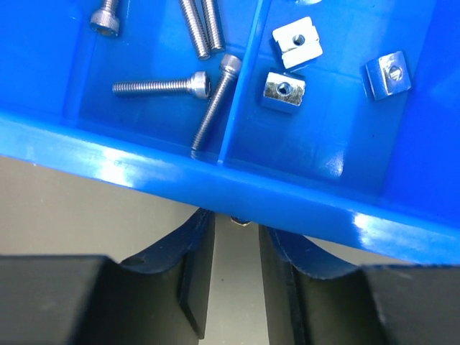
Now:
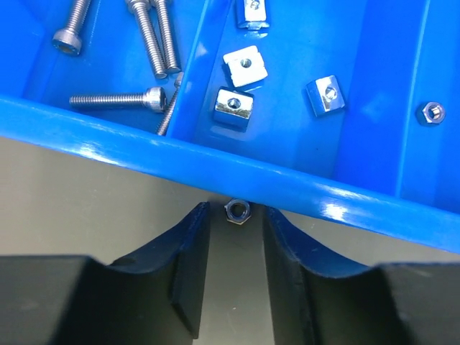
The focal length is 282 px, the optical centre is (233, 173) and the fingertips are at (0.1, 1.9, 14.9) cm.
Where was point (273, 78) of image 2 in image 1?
[328, 55]
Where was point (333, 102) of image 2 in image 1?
[397, 84]
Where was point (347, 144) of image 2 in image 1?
[409, 134]
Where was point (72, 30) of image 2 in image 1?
[109, 10]
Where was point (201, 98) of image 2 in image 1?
[248, 81]
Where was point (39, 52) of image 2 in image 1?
[78, 39]
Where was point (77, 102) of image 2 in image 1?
[120, 90]
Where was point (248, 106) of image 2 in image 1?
[299, 90]
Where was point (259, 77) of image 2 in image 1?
[312, 56]
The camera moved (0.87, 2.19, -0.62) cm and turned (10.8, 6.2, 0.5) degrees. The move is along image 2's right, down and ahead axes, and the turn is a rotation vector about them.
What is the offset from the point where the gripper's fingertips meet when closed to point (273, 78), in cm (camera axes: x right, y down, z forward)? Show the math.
Match in image 1: (328, 55)
Lens distortion: small
With the camera's turn undone = (328, 55) rotated by (-10.8, -6.2, -0.5) degrees = (290, 115)
Disparity in y = 115 - 78 = 37 px
Pixels from centre = 115 - 173 = -58 px
Depth = (focal length × move down - pixels from centre × move ahead) / disparity = (282 × 2.19 - (-58) × (-0.62)) / 37 = (617.58 - 35.96) / 37 = 581.62 / 37 = 15.7 cm
Right of the camera = (x - centre x) × depth / focal length = (273 - 233) × 15.7 / 282 = 2.2 cm
Down from the camera = (y - centre y) × depth / focal length = (78 - 173) × 15.7 / 282 = -5.3 cm
Offset = (right, down, depth) - fingertips = (2.2, -5.3, 15.7) - (0.1, 1.9, 14.9) = (2.1, -7.2, 0.8) cm
Between the fingers? no
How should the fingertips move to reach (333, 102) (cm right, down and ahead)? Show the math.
Match in image 1: (397, 84)
Lens distortion: small
With the camera's turn undone = (397, 84) rotated by (-10.8, -6.2, -0.5) degrees = (353, 142)
Disparity in y = 142 - 102 = 40 px
Pixels from centre = 142 - 173 = -31 px
Depth = (focal length × move down - pixels from centre × move ahead) / disparity = (282 × 2.19 - (-31) × (-0.62)) / 40 = (617.58 - 19.22) / 40 = 598.36 / 40 = 15.0 cm
Right of the camera = (x - centre x) × depth / focal length = (333 - 233) × 15.0 / 282 = 5.3 cm
Down from the camera = (y - centre y) × depth / focal length = (102 - 173) × 15.0 / 282 = -3.8 cm
Offset = (right, down, depth) - fingertips = (5.3, -3.8, 15.0) - (0.1, 1.9, 14.9) = (5.2, -5.7, 0.1) cm
Between the fingers? no
